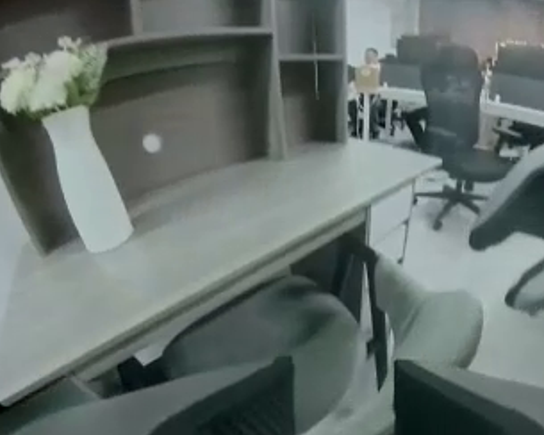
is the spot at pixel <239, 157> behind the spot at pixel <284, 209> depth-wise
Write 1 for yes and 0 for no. 1
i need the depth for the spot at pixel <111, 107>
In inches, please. About 24.0 inches
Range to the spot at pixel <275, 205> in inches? About 21.6 inches
